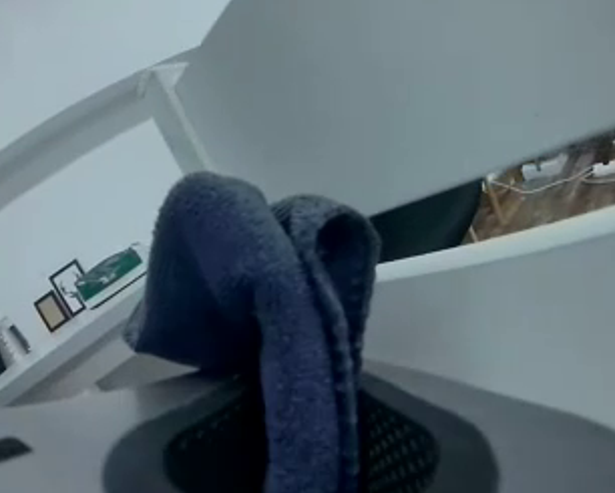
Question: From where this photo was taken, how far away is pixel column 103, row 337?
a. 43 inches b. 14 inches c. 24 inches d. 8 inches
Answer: b.

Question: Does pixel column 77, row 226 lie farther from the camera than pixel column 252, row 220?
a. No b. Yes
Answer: b.

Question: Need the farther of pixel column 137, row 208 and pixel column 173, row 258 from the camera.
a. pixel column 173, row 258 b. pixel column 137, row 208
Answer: b.

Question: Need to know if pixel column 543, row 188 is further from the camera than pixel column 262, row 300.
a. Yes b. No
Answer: a.

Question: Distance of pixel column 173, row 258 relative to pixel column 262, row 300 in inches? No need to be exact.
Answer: 1 inch

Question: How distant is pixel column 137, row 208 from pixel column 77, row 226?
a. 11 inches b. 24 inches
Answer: a.

